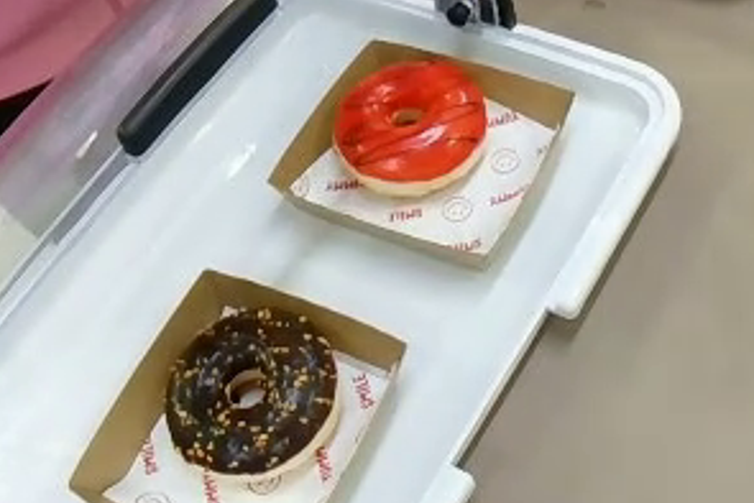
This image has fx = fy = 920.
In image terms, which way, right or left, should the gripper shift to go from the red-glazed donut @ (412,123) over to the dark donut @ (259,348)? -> Left.
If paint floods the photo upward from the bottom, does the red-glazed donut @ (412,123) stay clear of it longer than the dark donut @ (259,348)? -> Yes.
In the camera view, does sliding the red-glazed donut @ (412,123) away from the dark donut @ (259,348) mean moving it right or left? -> Right.
